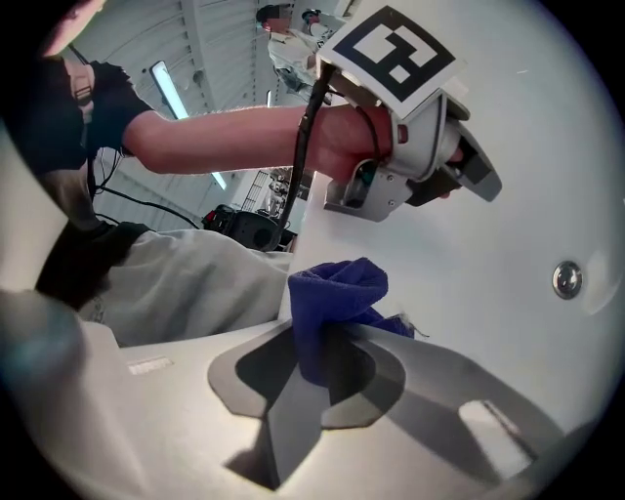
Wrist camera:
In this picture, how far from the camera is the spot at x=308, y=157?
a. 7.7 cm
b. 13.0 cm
b
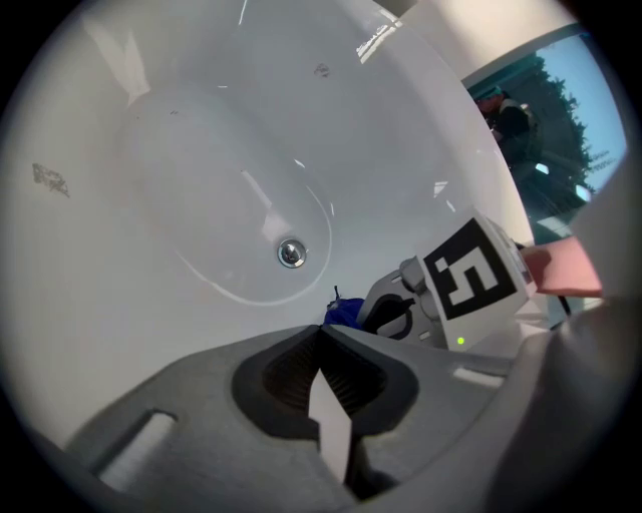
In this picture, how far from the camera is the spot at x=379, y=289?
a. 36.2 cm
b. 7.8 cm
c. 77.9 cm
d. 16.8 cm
d
